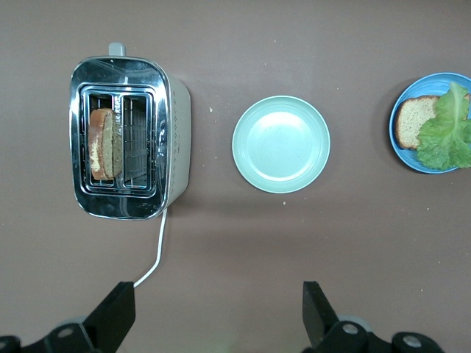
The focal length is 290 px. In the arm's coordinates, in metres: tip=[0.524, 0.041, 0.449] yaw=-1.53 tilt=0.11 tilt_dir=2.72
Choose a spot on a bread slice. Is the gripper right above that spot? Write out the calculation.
Bread slice: pixel (105, 148)
Going straight down, the gripper lands at: (243, 170)
Gap right in the image: about -0.186 m
Gap up in the image: about 0.064 m
Image right, in the arm's axes = (cos(yaw), sin(yaw)) = (cos(-1.53), sin(-1.53)) = (0.041, -0.999)
Image up, in the arm's axes = (-sin(yaw), cos(yaw)) = (0.999, 0.041)
Move = gap right * image right + gap up * image up = -0.186 * (0.041, -0.999) + 0.064 * (0.999, 0.041) = (0.056, 0.188) m
New position = tip + move = (0.524, 0.041) + (0.056, 0.188) = (0.580, 0.229) m
Length of the move = sqrt(0.056^2 + 0.188^2) = 0.196 m
Lined up (within 0.02 m)? 0.196 >= 0.02, so no
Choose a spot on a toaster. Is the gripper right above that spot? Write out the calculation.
Toaster: pixel (148, 101)
Going straight down, the gripper lands at: (243, 170)
Gap right in the image: about -0.132 m
Gap up in the image: about 0.130 m
Image right, in the arm's axes = (cos(yaw), sin(yaw)) = (cos(-1.53), sin(-1.53)) = (0.041, -0.999)
Image up, in the arm's axes = (-sin(yaw), cos(yaw)) = (0.999, 0.041)
Move = gap right * image right + gap up * image up = -0.132 * (0.041, -0.999) + 0.130 * (0.999, 0.041) = (0.124, 0.137) m
New position = tip + move = (0.524, 0.041) + (0.124, 0.137) = (0.648, 0.178) m
Length of the move = sqrt(0.124^2 + 0.137^2) = 0.185 m
Lined up (within 0.02 m)? 0.185 >= 0.02, so no
